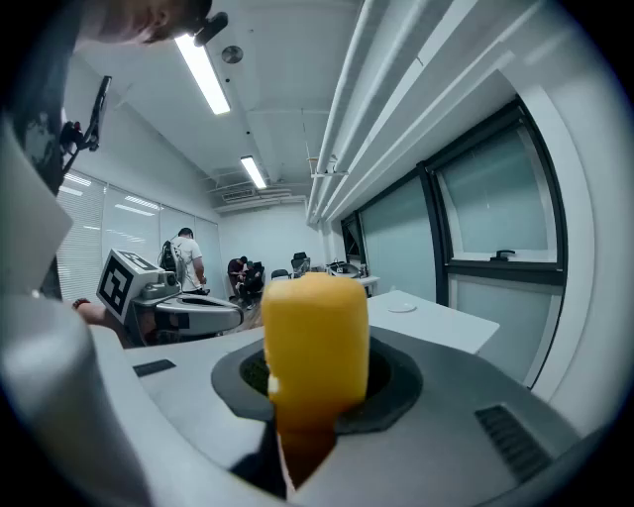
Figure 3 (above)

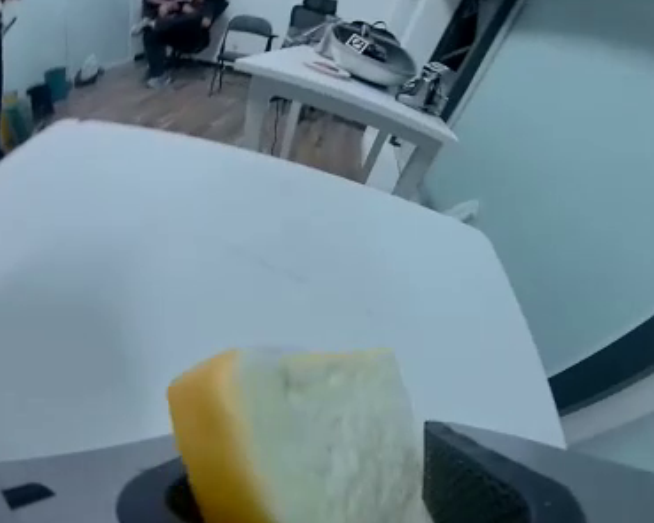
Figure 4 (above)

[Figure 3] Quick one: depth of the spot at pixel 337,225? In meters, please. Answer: 3.61 m
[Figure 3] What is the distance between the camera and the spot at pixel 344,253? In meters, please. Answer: 3.61 m
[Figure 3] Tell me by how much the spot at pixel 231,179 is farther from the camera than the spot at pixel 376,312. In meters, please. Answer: 2.60 m
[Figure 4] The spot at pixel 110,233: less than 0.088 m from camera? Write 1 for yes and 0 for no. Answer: 0
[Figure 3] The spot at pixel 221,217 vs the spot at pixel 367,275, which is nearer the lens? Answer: the spot at pixel 367,275
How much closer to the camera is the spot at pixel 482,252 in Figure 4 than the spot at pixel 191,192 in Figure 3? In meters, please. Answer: 2.44 m
